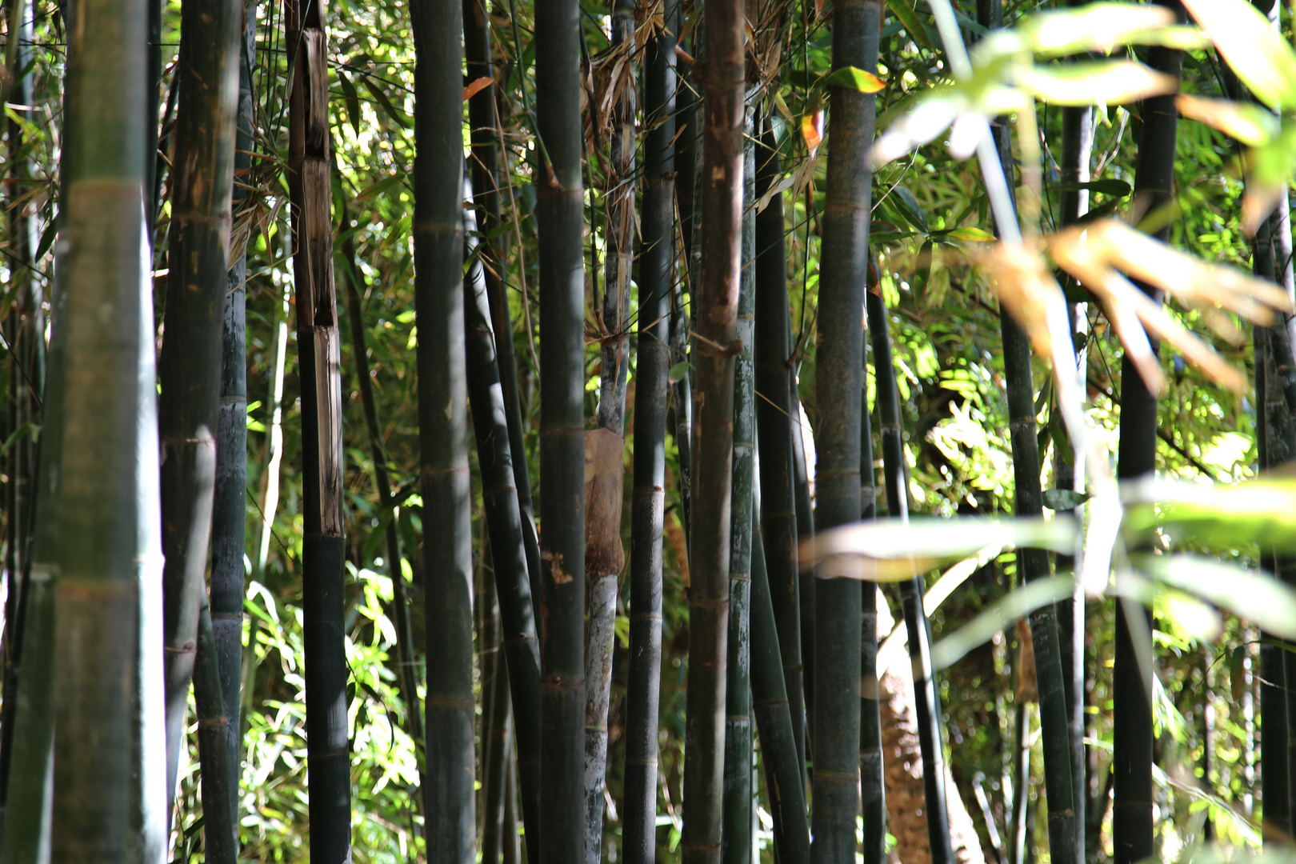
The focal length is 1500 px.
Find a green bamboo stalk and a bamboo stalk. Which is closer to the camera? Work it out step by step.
Green bamboo stalk: pixel (1074, 466), depth ≈ 416.2 cm
Bamboo stalk: pixel (236, 438), depth ≈ 338.9 cm
Depths: 338.9 < 416.2
Closer: bamboo stalk
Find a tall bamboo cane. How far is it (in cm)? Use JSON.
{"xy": [779, 434], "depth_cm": 353.6}
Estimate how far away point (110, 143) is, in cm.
212.0
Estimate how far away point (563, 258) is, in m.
2.899
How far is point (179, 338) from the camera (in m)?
2.630
